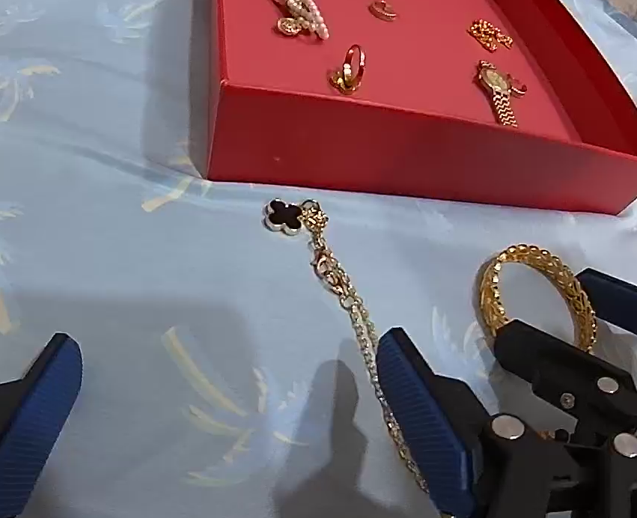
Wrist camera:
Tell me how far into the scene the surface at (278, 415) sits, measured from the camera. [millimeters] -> 123 millimeters
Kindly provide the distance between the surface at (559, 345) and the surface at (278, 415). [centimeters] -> 9.1 centimeters
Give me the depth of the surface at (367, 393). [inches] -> 5.3 inches
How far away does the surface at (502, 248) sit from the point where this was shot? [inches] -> 7.3 inches
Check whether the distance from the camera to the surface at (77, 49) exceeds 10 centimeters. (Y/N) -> Y
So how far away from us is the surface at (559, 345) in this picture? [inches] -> 5.3 inches
